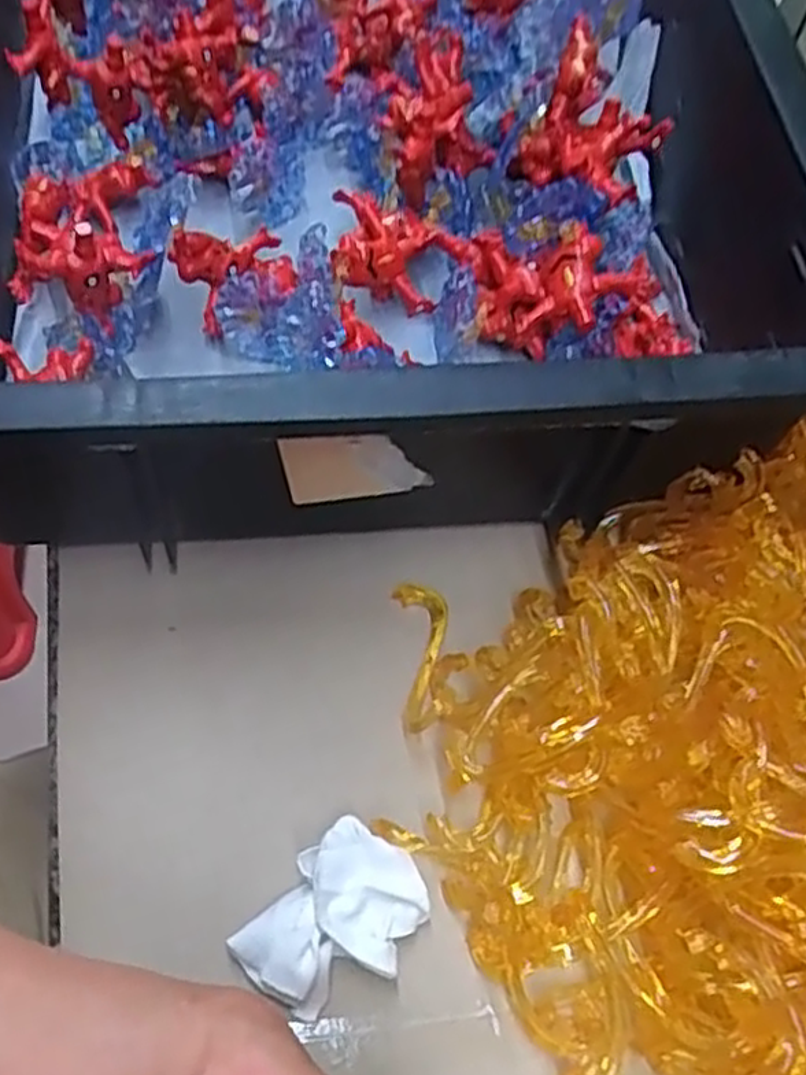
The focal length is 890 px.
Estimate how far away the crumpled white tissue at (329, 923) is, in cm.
26.4
